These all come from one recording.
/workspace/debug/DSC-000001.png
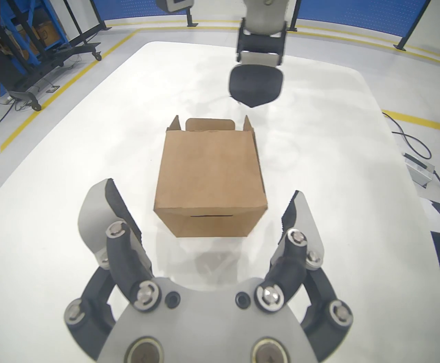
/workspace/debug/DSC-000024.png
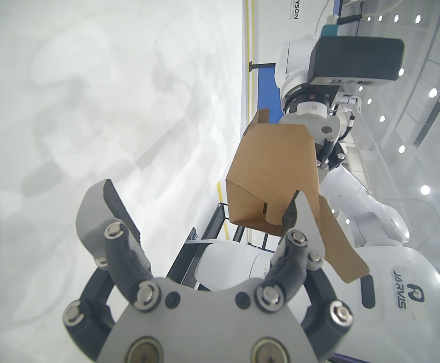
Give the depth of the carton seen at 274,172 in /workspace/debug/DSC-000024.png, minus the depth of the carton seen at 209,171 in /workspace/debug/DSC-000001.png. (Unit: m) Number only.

0.022

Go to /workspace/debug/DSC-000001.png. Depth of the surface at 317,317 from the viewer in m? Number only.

0.065

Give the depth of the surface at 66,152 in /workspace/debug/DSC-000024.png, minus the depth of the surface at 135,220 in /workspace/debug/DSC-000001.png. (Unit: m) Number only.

-0.050

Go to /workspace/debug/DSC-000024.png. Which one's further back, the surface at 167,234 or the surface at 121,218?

surface at 167,234

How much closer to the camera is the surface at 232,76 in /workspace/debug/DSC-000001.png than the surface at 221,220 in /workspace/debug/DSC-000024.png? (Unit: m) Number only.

2.212

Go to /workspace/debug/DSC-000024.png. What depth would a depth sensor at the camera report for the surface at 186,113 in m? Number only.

0.305

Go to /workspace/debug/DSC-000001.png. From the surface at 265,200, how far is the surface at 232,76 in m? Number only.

0.146

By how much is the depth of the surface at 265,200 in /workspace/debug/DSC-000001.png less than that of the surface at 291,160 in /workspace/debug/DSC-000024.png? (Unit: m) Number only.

0.038

